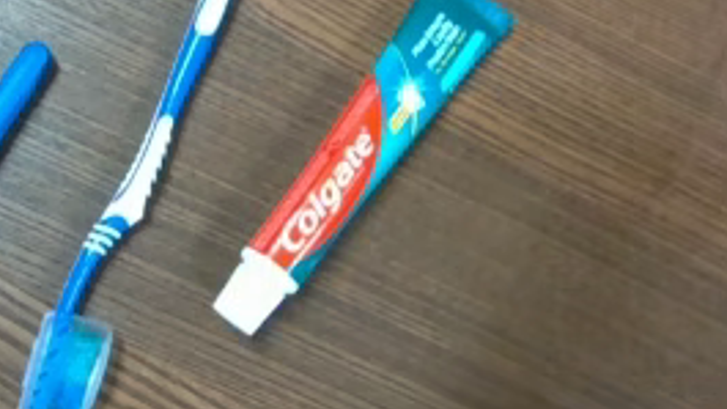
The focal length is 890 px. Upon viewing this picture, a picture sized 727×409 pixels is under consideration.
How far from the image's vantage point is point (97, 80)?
294mm

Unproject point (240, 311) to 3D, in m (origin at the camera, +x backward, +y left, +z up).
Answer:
(-0.284, 0.040, -0.034)

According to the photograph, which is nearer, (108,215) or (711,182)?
(108,215)

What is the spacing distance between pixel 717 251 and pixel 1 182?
9.84 inches

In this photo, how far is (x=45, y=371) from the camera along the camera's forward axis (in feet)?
0.878

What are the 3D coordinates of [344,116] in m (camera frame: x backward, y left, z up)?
(-0.300, 0.008, 0.029)

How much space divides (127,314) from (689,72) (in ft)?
0.713

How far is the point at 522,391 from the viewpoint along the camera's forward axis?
1.049ft

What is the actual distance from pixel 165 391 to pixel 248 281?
4.8 centimetres

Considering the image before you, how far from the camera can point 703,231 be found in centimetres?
33.9

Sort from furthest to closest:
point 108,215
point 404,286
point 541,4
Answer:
1. point 541,4
2. point 404,286
3. point 108,215

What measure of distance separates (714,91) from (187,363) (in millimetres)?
211

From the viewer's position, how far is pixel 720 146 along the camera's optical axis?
344 mm

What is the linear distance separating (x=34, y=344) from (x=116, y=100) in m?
0.086

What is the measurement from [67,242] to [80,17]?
0.078 metres

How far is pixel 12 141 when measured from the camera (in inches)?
11.27

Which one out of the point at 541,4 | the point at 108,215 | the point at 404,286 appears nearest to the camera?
the point at 108,215

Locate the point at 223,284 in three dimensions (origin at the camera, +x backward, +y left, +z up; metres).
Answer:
(-0.299, 0.048, -0.027)

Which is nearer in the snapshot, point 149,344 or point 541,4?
point 149,344

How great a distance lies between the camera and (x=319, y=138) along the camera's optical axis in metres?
0.311

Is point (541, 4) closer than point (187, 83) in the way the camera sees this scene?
No

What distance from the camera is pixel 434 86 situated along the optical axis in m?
0.309

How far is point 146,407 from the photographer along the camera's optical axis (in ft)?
0.951
